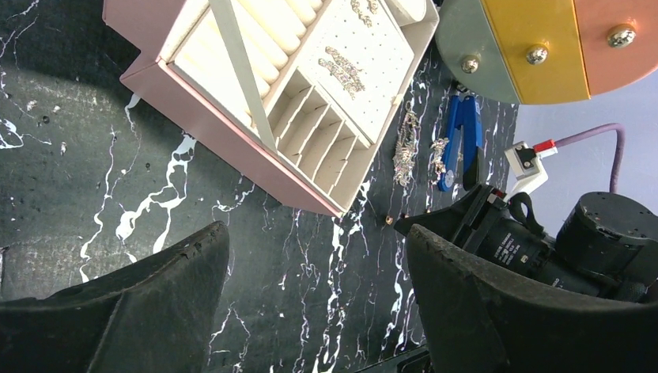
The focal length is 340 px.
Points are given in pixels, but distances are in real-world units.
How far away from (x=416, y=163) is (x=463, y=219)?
0.137 m

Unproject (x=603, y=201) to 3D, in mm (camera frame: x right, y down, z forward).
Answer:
(238, 13, 297)

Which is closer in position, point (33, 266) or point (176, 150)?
point (33, 266)

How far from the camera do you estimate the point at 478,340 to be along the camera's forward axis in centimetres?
8.2

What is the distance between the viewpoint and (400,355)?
522mm

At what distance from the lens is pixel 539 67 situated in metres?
0.424

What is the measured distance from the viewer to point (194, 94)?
18.7 cm

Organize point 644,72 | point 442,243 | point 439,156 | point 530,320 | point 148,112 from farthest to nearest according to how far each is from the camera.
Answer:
1. point 439,156
2. point 644,72
3. point 148,112
4. point 442,243
5. point 530,320

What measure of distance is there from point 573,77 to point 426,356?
0.456 m

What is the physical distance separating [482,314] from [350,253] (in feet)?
1.115

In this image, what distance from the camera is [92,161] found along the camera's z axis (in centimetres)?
22.1

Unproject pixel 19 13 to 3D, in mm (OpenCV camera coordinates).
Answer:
(-176, -98, 190)

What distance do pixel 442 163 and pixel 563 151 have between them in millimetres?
374

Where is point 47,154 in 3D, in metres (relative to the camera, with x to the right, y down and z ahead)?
(-0.172, -0.019, 0.204)

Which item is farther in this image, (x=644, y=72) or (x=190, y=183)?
(x=644, y=72)

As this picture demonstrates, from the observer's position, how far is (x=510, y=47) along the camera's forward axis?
415 millimetres

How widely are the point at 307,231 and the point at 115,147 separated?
195mm

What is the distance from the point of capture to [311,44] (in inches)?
9.66

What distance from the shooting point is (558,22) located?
365 millimetres

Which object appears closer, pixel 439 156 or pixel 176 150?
pixel 176 150

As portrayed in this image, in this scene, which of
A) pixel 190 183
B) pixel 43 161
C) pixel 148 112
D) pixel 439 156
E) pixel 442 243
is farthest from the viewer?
pixel 439 156

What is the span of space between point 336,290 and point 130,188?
25.4cm

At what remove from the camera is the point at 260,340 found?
1.092ft
